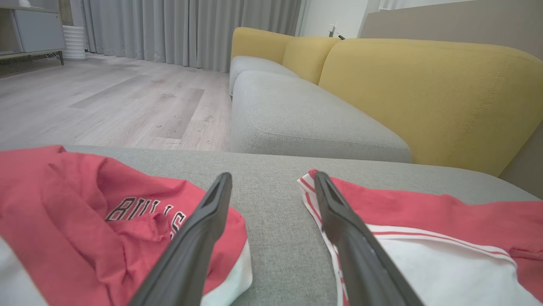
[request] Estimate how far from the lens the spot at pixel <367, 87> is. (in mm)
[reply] It's 978 millimetres away.
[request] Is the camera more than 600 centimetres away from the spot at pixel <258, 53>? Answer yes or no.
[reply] No
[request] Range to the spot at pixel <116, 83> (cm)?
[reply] The camera is 175.3 centimetres from the spot at pixel <116, 83>.
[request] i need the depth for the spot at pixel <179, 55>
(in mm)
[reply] 3029 millimetres from the camera.
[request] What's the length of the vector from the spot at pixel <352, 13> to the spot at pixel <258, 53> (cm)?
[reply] The distance is about 121.0 centimetres.
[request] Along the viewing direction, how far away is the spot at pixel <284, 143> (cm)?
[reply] Its depth is about 54.8 centimetres.
